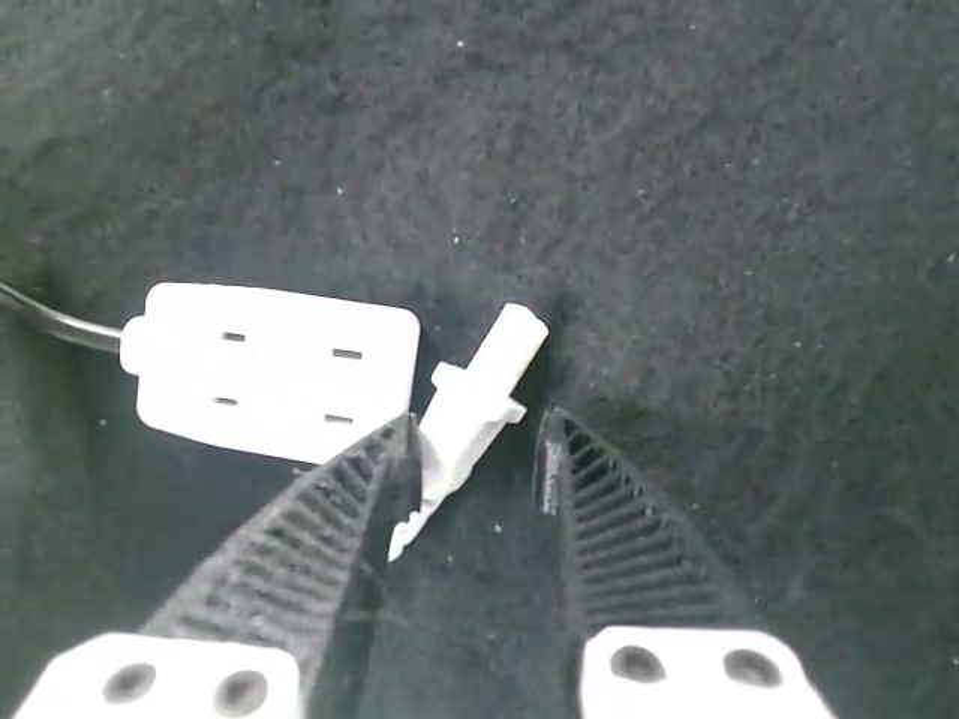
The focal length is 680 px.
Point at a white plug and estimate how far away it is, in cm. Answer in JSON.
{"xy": [274, 373], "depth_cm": 12.7}
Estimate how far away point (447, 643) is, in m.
0.141
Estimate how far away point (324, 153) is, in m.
0.142
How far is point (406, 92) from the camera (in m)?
0.139
